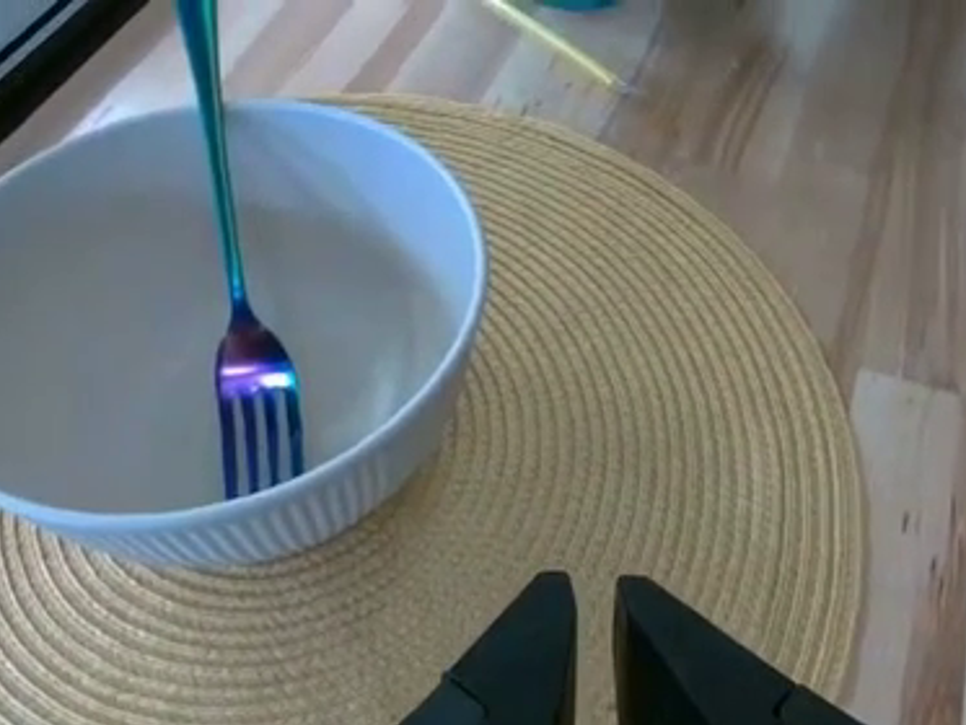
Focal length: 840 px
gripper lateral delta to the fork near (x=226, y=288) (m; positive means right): -0.11
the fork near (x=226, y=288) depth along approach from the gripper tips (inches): 7
